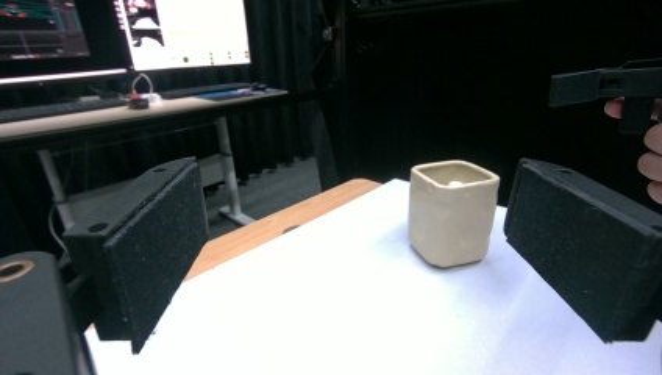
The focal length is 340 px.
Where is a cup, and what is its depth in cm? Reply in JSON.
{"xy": [453, 211], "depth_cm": 37.0}
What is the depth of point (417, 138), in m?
1.446
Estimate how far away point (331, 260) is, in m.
0.439
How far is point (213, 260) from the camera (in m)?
0.481
